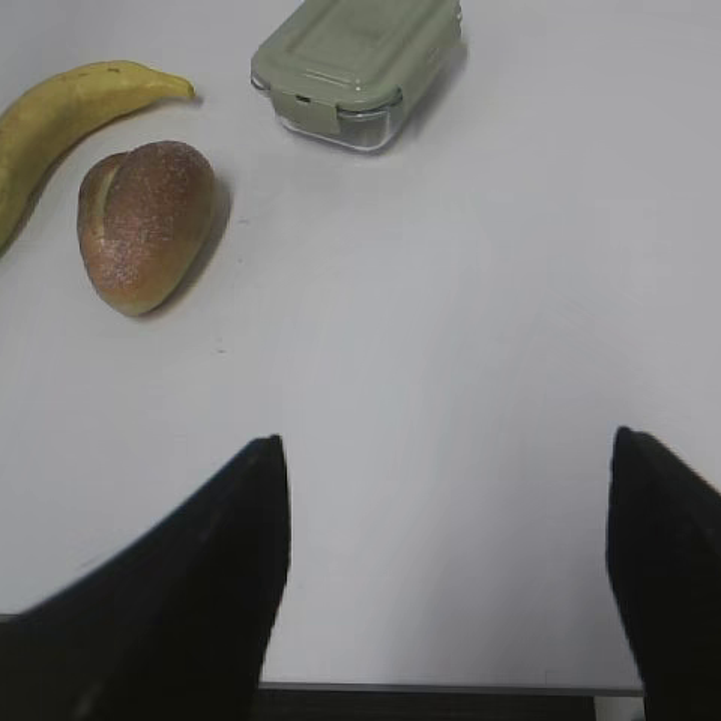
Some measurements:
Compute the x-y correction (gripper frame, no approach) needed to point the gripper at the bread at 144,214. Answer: Left 15 cm, then down 3 cm
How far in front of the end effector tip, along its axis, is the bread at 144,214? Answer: 28 cm
